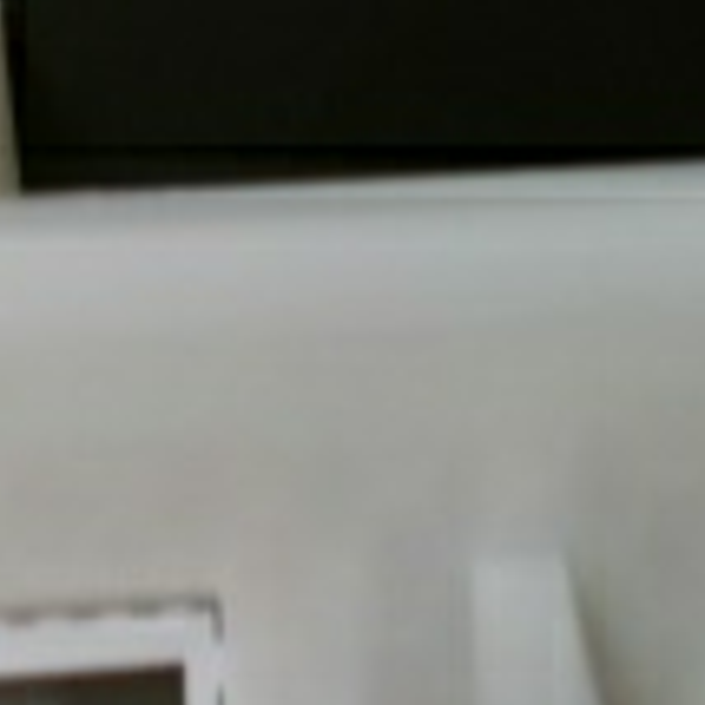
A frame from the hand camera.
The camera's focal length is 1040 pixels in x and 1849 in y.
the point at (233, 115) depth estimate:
0.137 m.
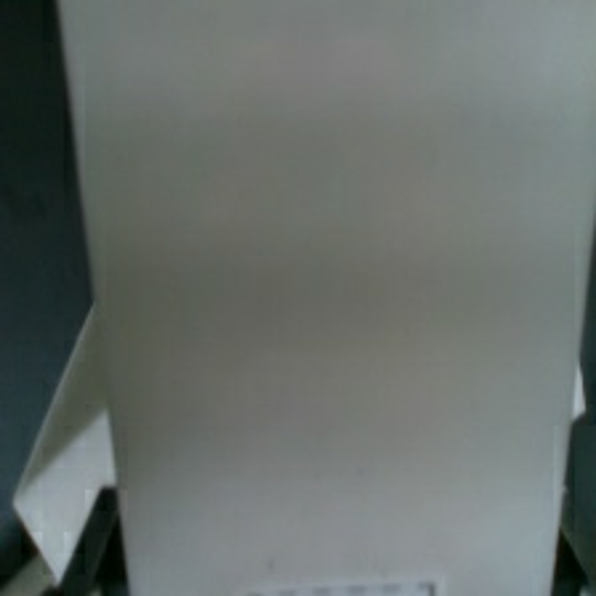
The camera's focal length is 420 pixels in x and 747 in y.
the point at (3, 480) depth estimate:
0.241 m.
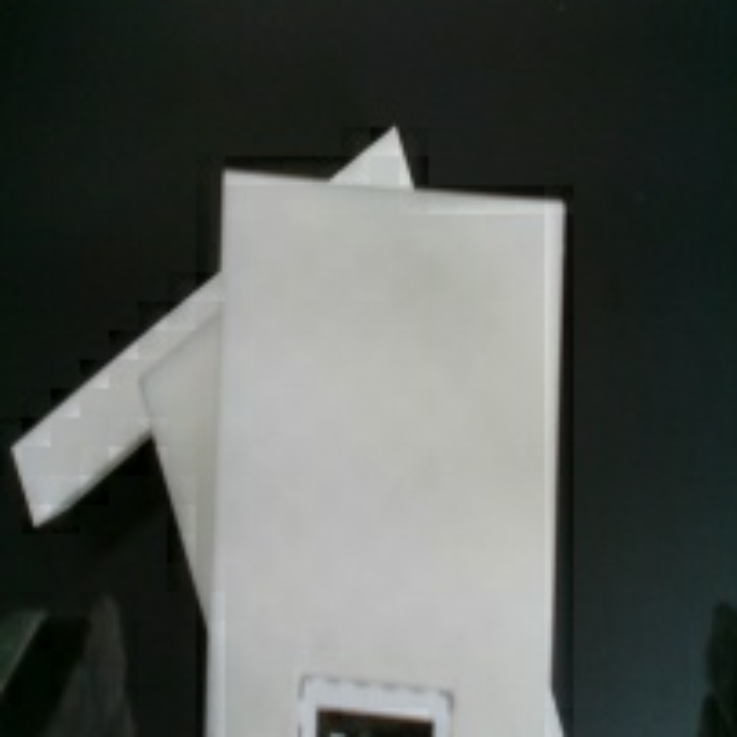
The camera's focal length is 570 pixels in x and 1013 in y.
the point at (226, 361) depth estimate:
0.098 m.
